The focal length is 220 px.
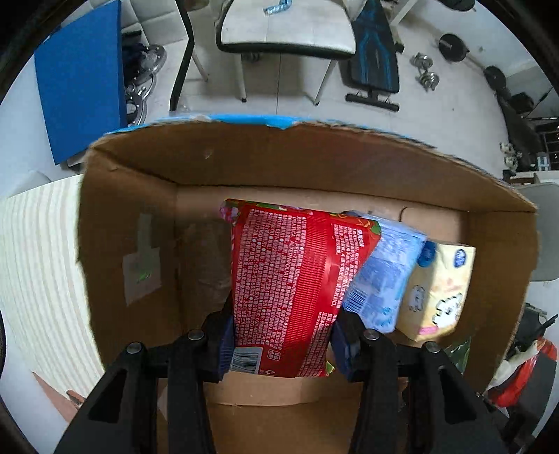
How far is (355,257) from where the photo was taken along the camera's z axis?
89 mm

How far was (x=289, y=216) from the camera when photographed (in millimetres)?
90

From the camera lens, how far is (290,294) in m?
0.089

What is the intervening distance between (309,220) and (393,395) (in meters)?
0.074

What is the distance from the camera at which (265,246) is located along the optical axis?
0.287ft

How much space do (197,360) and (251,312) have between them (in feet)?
0.110

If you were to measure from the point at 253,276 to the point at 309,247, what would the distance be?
26 mm

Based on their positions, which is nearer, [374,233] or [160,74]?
[374,233]

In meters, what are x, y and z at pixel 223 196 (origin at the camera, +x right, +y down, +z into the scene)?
(-0.050, -0.036, 0.181)

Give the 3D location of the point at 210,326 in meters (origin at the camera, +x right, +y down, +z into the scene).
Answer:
(-0.030, 0.038, 0.084)

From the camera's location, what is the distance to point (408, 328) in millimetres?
164

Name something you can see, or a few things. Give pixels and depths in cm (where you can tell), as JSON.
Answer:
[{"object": "pale striped table", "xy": [38, 265]}, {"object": "open cardboard box", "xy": [132, 223]}, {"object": "red packet", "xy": [293, 279], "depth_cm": 8.8}, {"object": "blue board", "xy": [80, 77]}, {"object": "white chair", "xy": [287, 31]}, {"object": "weight bench", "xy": [374, 59]}]

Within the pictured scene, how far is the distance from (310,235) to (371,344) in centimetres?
5.0

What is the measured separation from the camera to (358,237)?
91 mm

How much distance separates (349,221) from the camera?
9.5cm

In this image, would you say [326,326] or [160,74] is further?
[160,74]

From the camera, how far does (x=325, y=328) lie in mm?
93
